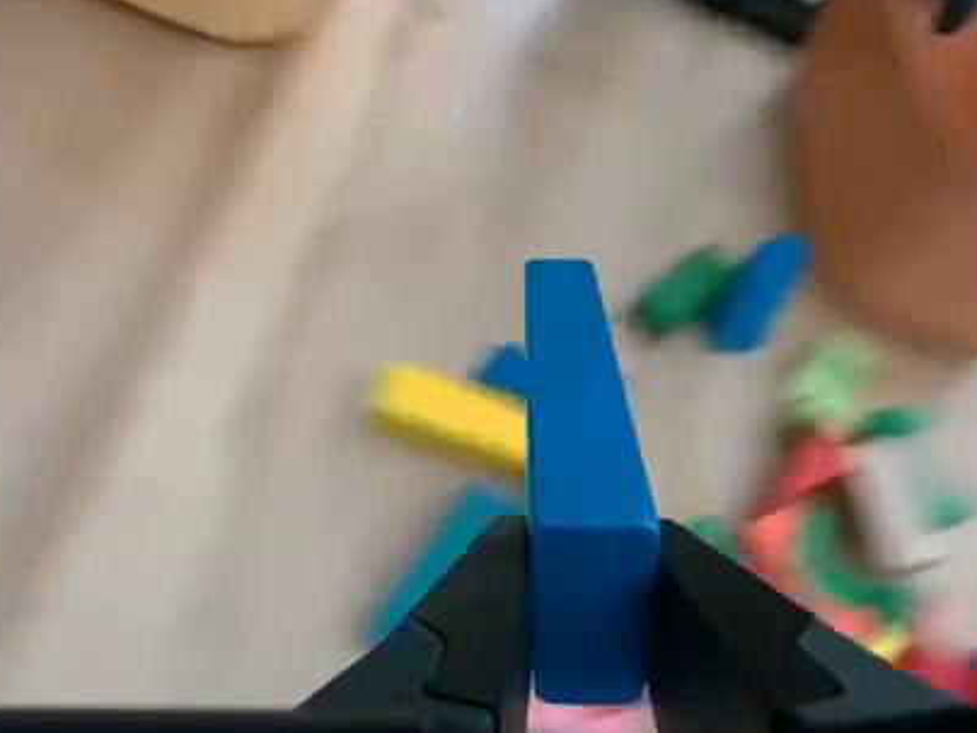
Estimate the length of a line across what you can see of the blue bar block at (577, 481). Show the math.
Physical span: about 1.4 cm
Edges: (528, 485), (643, 476)
Apparent span = sqrt((643 - 528)^2 + (485 - 476)^2) = 115 px
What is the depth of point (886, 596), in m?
0.335
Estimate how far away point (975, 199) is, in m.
0.385
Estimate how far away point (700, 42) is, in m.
0.581
